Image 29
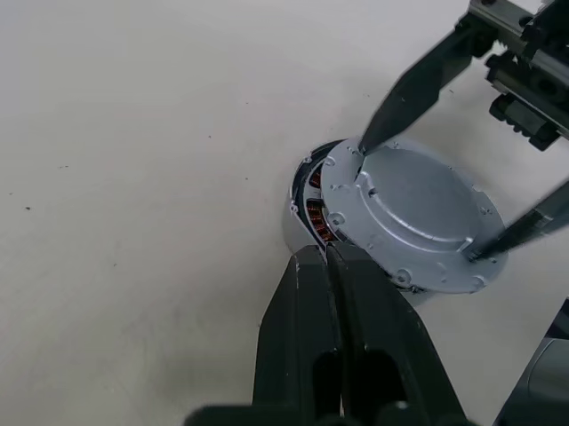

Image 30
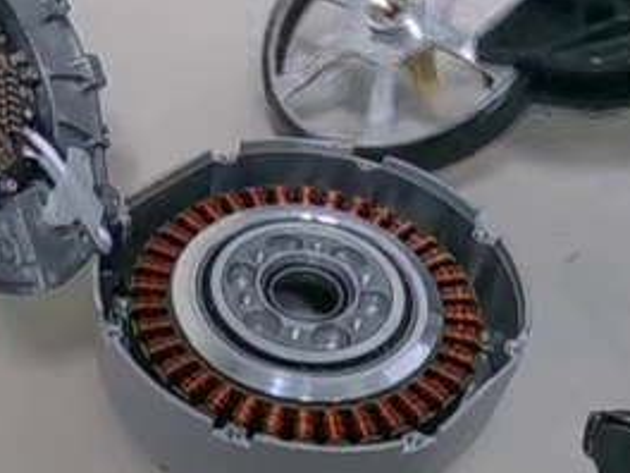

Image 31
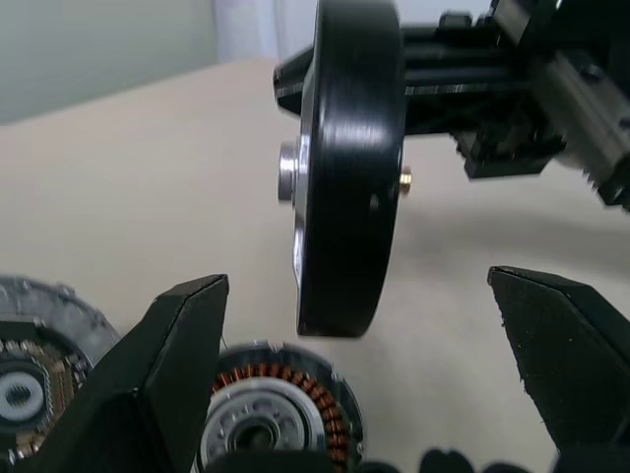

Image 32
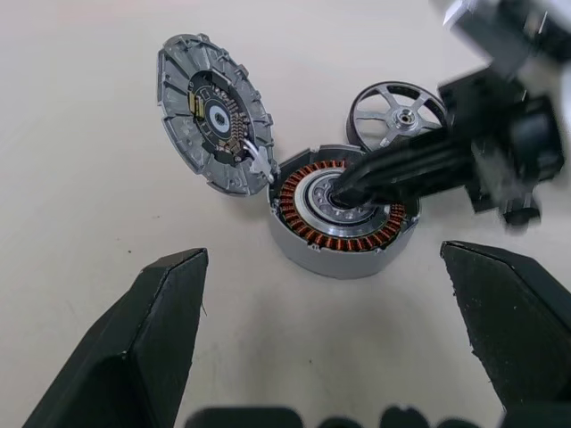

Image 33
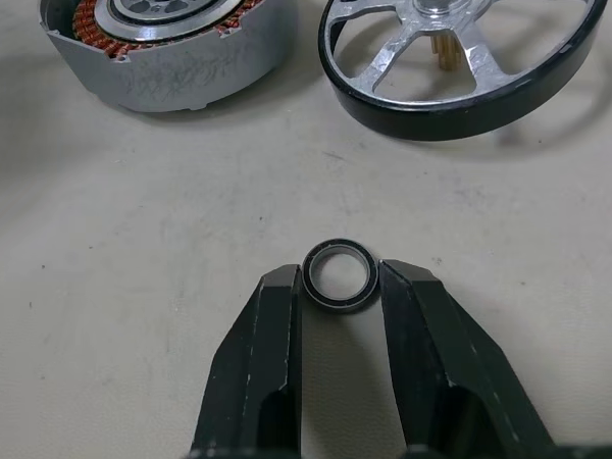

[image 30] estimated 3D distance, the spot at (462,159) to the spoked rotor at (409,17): 39 mm
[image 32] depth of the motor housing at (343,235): 193 mm
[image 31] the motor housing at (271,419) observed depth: 162 mm
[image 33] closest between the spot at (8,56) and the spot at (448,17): the spot at (448,17)
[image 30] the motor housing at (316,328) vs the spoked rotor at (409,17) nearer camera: the motor housing
